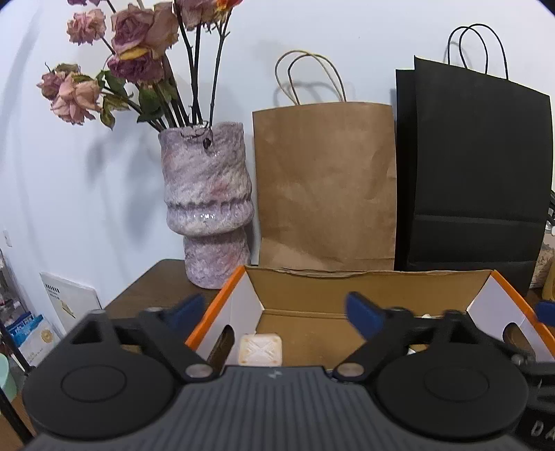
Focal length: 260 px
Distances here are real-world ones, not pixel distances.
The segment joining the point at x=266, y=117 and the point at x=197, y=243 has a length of 0.21 m.
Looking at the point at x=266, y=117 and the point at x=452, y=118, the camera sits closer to the point at x=452, y=118.
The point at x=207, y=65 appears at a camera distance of 0.37 m.
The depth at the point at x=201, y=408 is 0.04 m.
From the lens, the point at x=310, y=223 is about 0.36 m away.
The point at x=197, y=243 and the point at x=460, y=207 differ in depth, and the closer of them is the point at x=460, y=207.
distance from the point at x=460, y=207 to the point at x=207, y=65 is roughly 0.45 m
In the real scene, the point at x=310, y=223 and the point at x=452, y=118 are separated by 0.24 m, point to point.
